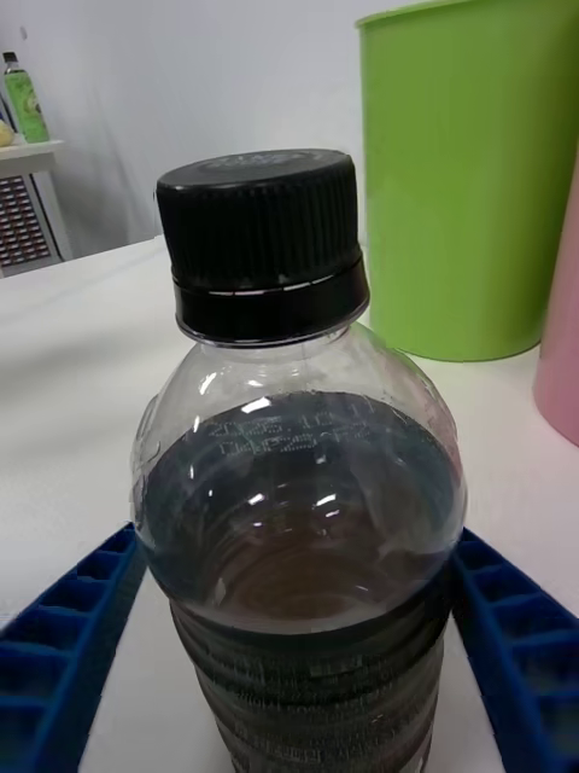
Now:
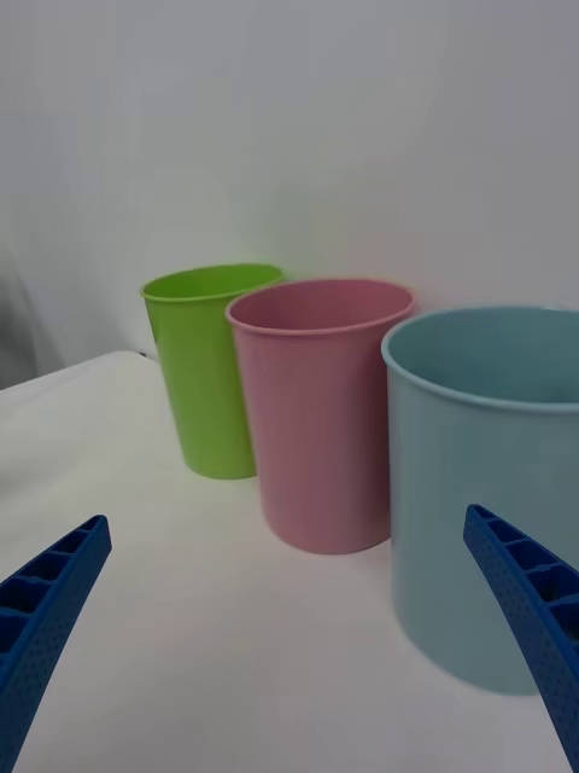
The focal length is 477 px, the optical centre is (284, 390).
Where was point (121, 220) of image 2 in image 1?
[264, 15]
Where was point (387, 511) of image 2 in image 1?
out of view
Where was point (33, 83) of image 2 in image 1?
out of view
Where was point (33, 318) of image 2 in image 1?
[128, 197]
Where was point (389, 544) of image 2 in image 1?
out of view
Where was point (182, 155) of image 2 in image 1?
out of view
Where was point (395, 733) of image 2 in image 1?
out of view
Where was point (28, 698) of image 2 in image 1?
on the gripper
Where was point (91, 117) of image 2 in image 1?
out of view
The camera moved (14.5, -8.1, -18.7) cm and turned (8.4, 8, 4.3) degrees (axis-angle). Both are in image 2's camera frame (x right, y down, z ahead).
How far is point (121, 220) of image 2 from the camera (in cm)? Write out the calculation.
Match in image 1: (264, 15)
Lens distortion: too large to triangulate
Depth ≈ 84.4 cm
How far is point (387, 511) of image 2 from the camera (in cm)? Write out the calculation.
Match in image 1: out of view, so can't triangulate
Depth ≈ 43.8 cm
